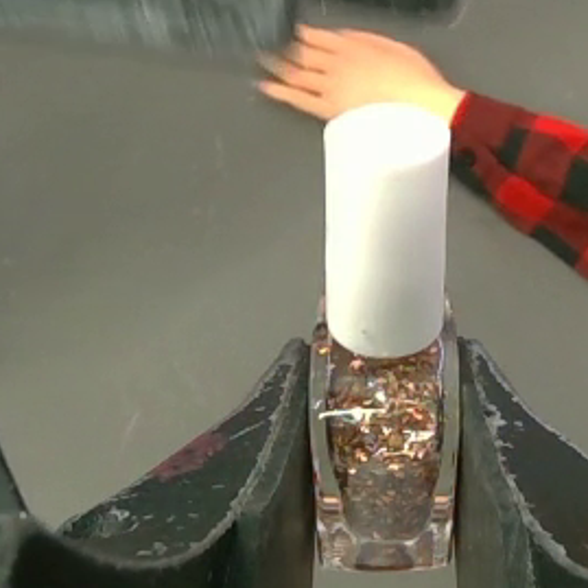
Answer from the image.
For this image, determine the depth of the white cap at (x=385, y=147).
[1] 161 millimetres
[2] 100 millimetres
[3] 63 millimetres
Answer: 2
I'm curious how wide the white cap at (x=385, y=147) is.
Answer: 15 millimetres
Please estimate the real-world length of the white cap at (x=385, y=147), taking its longest visible dimension.
[1] 33 millimetres
[2] 19 millimetres
Answer: 1
